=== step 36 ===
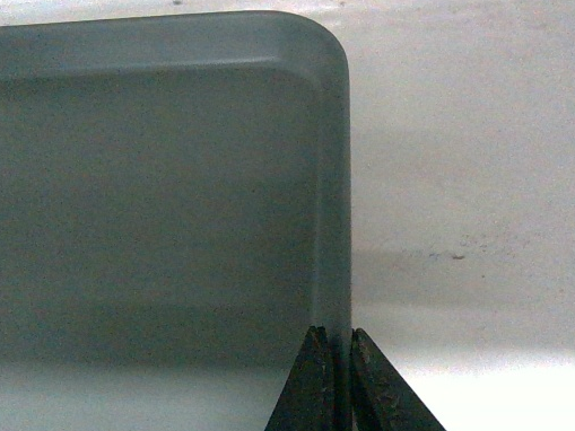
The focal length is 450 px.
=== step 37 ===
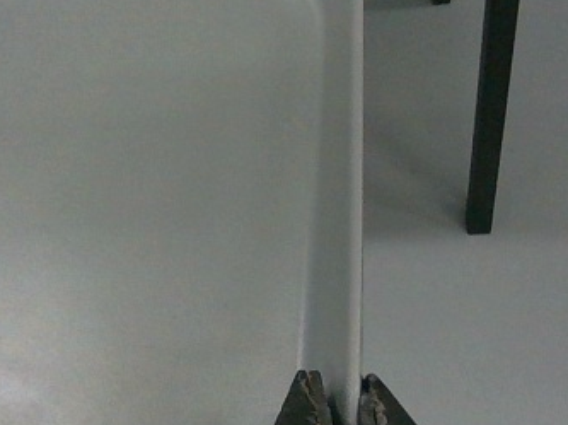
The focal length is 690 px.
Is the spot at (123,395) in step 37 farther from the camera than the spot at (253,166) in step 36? no
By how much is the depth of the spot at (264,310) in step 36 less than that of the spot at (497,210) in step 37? 96.2 centimeters
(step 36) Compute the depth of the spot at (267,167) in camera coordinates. 14.1 centimeters
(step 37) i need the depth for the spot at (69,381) 10.9 centimeters
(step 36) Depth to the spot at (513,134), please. 19.0 centimeters
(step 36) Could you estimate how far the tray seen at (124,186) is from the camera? 14.3 centimeters
